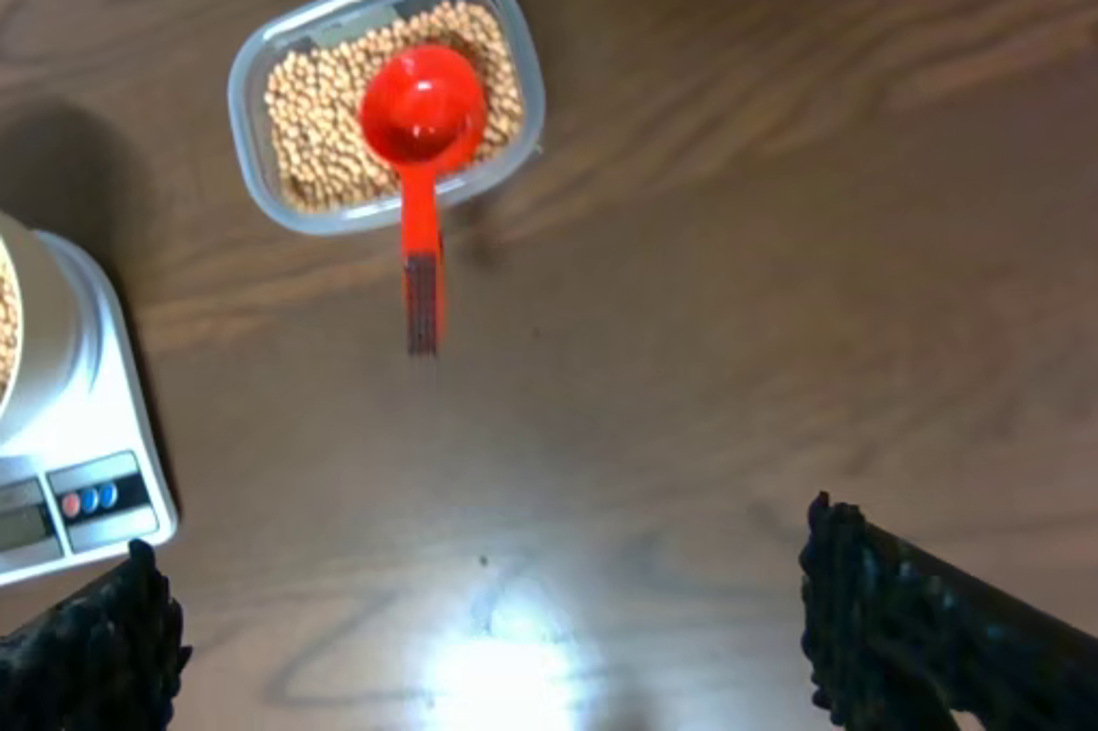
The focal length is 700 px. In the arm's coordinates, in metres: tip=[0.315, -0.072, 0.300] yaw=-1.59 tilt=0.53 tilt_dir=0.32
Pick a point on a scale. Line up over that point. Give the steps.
Scale: pixel (61, 494)
Spot straight below the gripper: (568, 437)
Offset right in the image ≈ -0.319 m
Offset up in the image ≈ -0.043 m
Image right, in the arm's axes = (cos(yaw), sin(yaw)) = (cos(-1.59), sin(-1.59)) = (-0.019, -1.000)
Image up, in the arm's axes = (-sin(yaw), cos(yaw)) = (1.000, -0.019)
Move = offset right · image right + offset up · image up = -0.319 · (-0.019, -1.000) + (-0.043) · (1.000, -0.019) = (-0.037, 0.320) m
New position = tip + move = (0.315, -0.072) + (-0.037, 0.320) = (0.278, 0.248) m
Distance to move = √((-0.037)² + 0.320²) = 0.322 m
Lined up to begin with (within 0.02 m)? 0.322 ≥ 0.02, so no
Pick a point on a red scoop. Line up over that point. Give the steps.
Red scoop: pixel (423, 95)
Spot straight below the gripper: (568, 437)
Offset right in the image ≈ -0.070 m
Offset up in the image ≈ 0.177 m
Image right, in the arm's axes = (cos(yaw), sin(yaw)) = (cos(-1.59), sin(-1.59)) = (-0.019, -1.000)
Image up, in the arm's axes = (-sin(yaw), cos(yaw)) = (1.000, -0.019)
Move = offset right · image right + offset up · image up = -0.070 · (-0.019, -1.000) + 0.177 · (1.000, -0.019) = (0.178, 0.067) m
New position = tip + move = (0.315, -0.072) + (0.178, 0.067) = (0.493, -0.005) m
Distance to move = √(0.178² + 0.067²) = 0.190 m
Lined up to begin with (within 0.02 m)? 0.190 ≥ 0.02, so no
